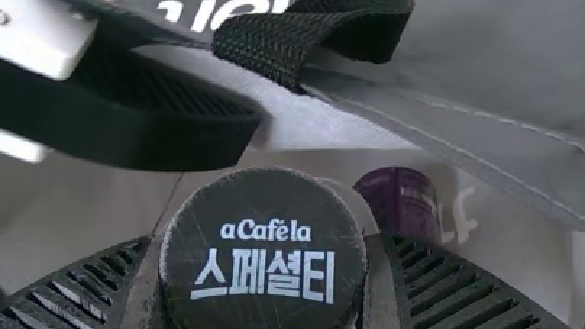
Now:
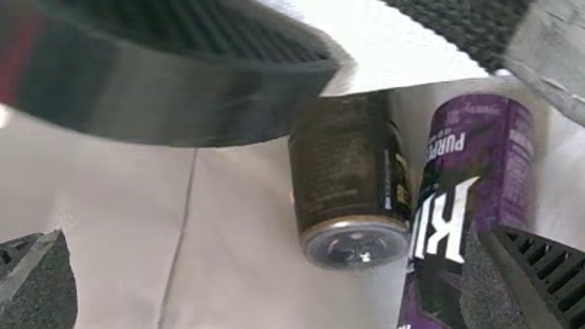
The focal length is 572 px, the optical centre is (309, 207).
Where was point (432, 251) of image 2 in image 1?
hidden
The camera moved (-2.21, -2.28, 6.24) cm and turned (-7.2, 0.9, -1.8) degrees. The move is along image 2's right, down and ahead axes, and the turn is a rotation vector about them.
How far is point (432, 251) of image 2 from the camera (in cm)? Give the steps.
Same point in image 1: hidden, so can't triangulate
Depth ≈ 26.9 cm
